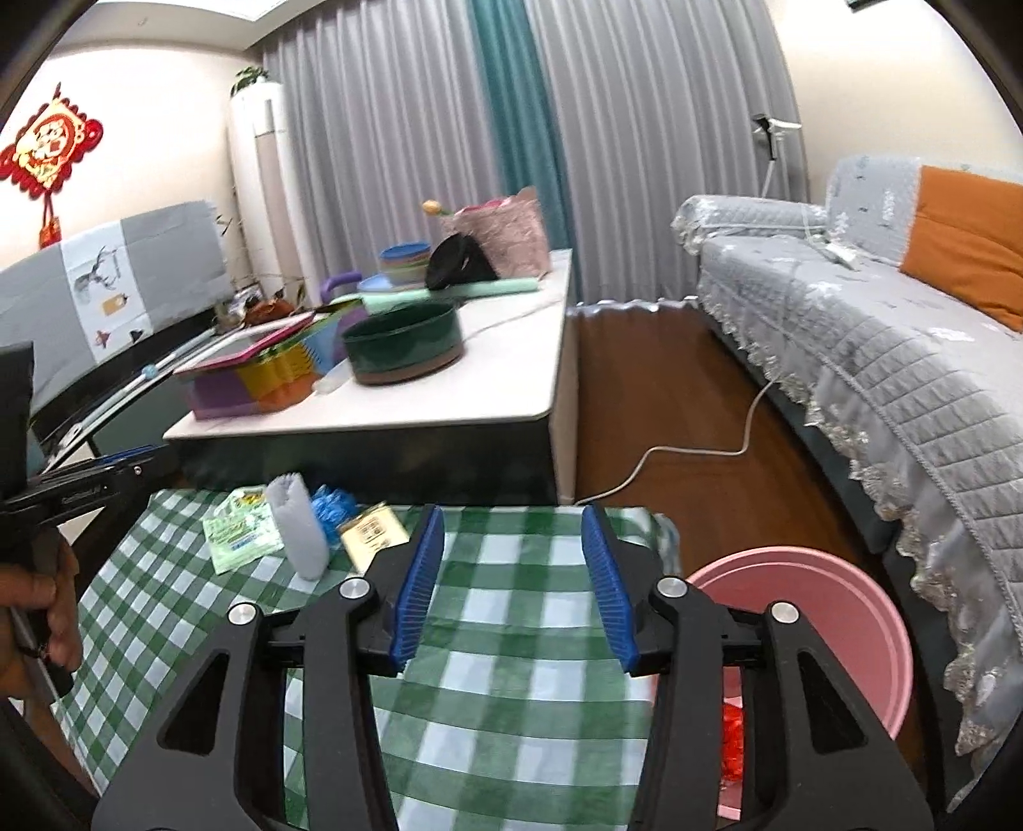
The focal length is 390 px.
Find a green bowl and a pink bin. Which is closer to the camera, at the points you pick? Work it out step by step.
Green bowl: pixel (406, 341), depth ≈ 39.6 cm
Pink bin: pixel (736, 581), depth ≈ 29.8 cm
Comparison: 29.8 < 39.6
Closer to the camera: pink bin
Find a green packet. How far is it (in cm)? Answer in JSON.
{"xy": [240, 537], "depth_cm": 34.3}
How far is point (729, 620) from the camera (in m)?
0.069
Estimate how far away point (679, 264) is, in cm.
191.3
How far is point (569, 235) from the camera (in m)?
1.907
